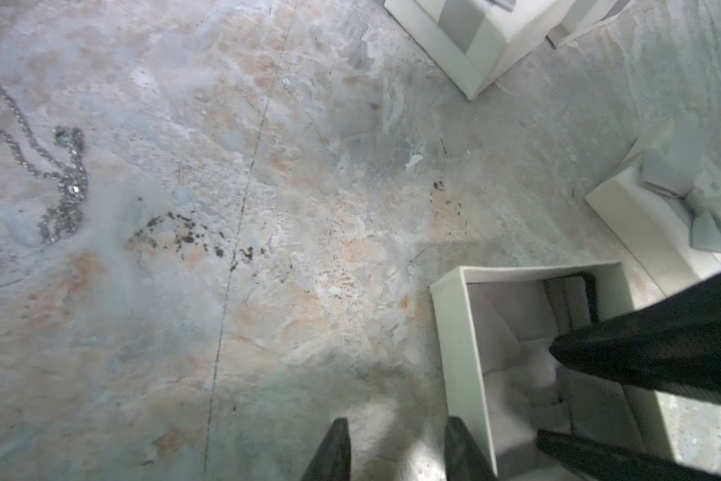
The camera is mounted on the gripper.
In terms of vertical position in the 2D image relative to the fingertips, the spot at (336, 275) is further up.
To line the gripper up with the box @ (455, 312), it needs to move 1 inch right.
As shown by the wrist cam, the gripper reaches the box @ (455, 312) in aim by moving up.
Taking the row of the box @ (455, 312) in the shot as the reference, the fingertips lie below it.
